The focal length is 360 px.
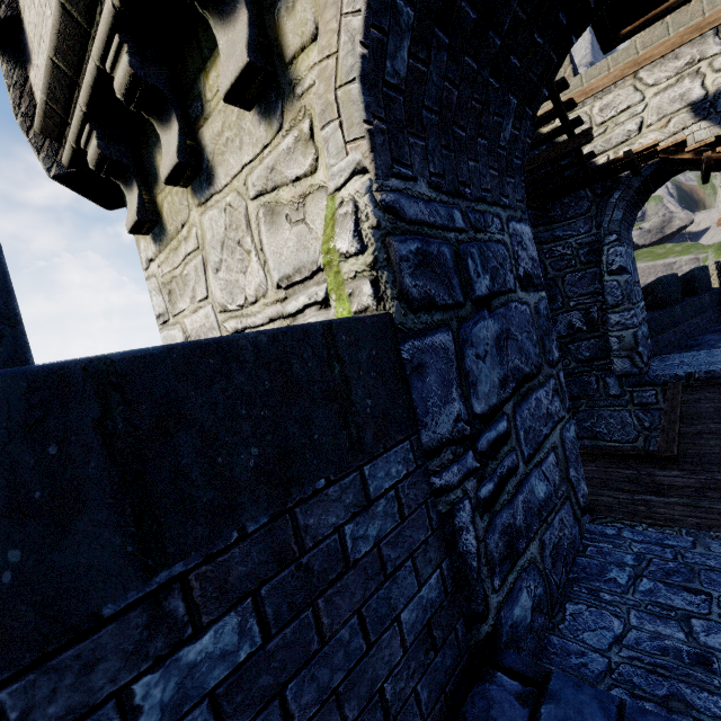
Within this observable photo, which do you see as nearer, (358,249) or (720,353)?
(358,249)

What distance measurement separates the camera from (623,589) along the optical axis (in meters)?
2.45

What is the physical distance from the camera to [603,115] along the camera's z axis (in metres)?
7.26

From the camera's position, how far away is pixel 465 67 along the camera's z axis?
81.9 inches

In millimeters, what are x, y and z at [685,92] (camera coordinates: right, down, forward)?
(5818, -4789, 6453)

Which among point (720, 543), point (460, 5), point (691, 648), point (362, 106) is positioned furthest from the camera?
point (720, 543)

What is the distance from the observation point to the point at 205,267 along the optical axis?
9.63 feet

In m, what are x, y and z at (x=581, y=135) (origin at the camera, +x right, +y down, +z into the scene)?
(3.63, -3.69, 5.91)

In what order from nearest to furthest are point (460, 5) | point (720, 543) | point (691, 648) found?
point (460, 5) < point (691, 648) < point (720, 543)

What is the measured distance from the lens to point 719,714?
1653 millimetres

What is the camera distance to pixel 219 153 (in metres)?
2.50

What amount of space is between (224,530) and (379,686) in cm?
88

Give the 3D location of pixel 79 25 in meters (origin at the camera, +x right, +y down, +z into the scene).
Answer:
(-2.02, -2.41, 2.59)

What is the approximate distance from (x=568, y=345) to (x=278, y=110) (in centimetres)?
839

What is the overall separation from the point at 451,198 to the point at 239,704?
7.73 feet

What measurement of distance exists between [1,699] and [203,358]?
2.41 feet

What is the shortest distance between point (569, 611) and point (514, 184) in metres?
3.14

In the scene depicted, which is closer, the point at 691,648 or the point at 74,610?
the point at 74,610

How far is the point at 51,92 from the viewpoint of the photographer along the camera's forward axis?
10.3 feet

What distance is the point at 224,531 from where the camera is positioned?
3.17ft

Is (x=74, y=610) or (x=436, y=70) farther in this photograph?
(x=436, y=70)

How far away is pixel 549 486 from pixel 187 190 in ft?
11.7

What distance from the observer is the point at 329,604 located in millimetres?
1175
